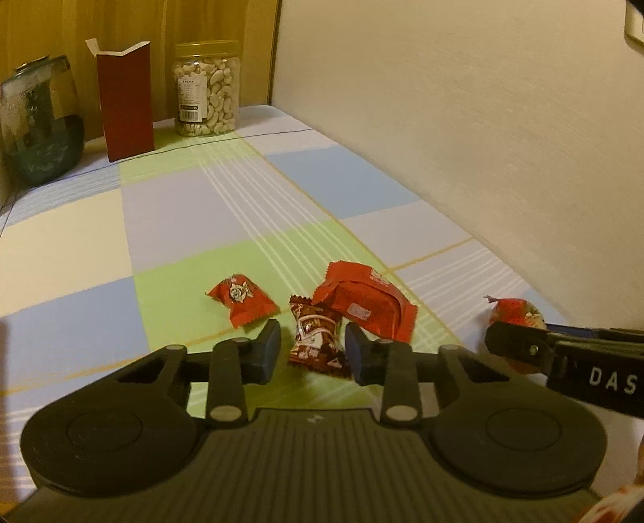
Could you estimate how far the wall near (x=483, y=121) is from the camera in millimetres? A rough figure will do. 229 mm
hey which is further back, pixel (x=114, y=176) or pixel (x=544, y=236) Pixel (x=114, y=176)
how far is pixel (x=170, y=174) from the open dark red carton near (x=125, y=105) in real life
I need it in millimetres. A rough figure will do. 118 mm
Quick check: how far is the wall near (x=483, y=121) from pixel (x=141, y=267) in millimetres? A rough figure will do. 319 mm
Can you estimate how far pixel (x=407, y=139) is from pixel (x=312, y=180) in millimetres? A rough figure will do. 121 mm
How far off is the open dark red carton near (x=125, y=105) from whoever took this picture in millimetres? A rough figure will do. 281 mm
